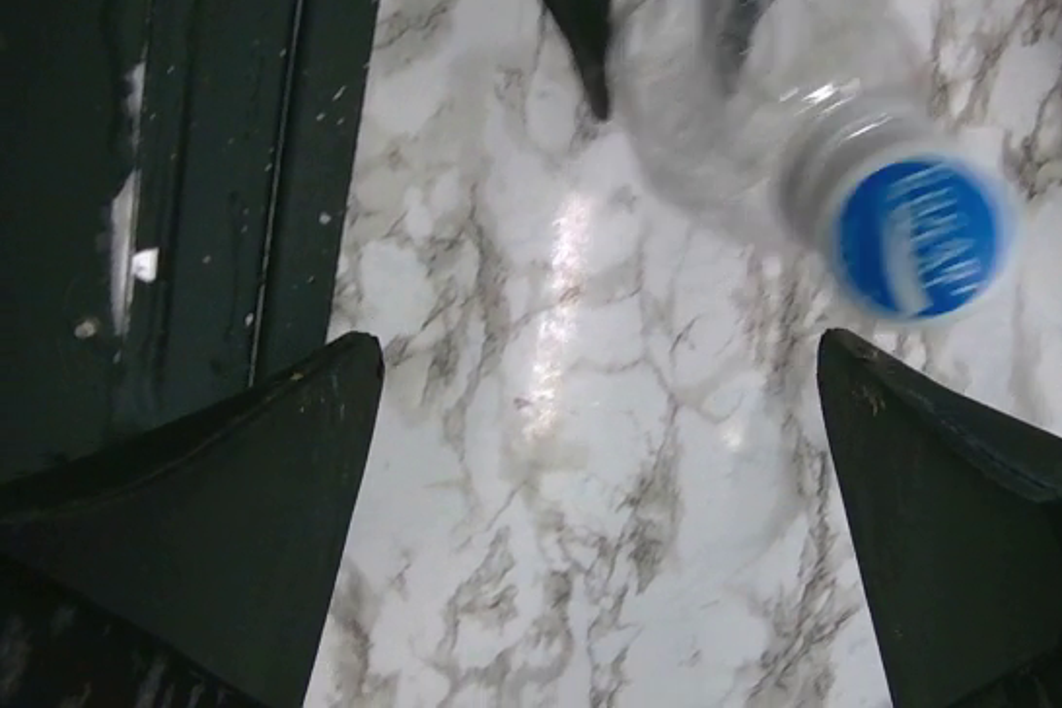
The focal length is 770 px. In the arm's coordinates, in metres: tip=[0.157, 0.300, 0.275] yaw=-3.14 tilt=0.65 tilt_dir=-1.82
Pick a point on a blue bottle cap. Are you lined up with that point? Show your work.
Blue bottle cap: pixel (919, 242)
Spot straight below the gripper: (519, 162)
Error right in the image ≈ 0.042 m
Error up in the image ≈ 0.029 m (as if seen from straight overhead; perspective puts the point's pixel below the landing spot)
Image right, in the arm's axes = (cos(yaw), sin(yaw)) = (cos(-3.14), sin(-3.14)) = (-1.000, -0.002)
Image up, in the arm's axes = (-sin(yaw), cos(yaw)) = (0.002, -1.000)
Move = error right × image right + error up × image up = 0.042 × (-1.000, -0.002) + 0.029 × (0.002, -1.000) = (-0.042, -0.029) m
Goal = tip + move = (0.157, 0.300) + (-0.042, -0.029) = (0.115, 0.271) m
Length of the move = √((-0.042)² + (-0.029)²) = 0.051 m
Lined up (within 0.02 m)? 0.051 ≥ 0.02, so no
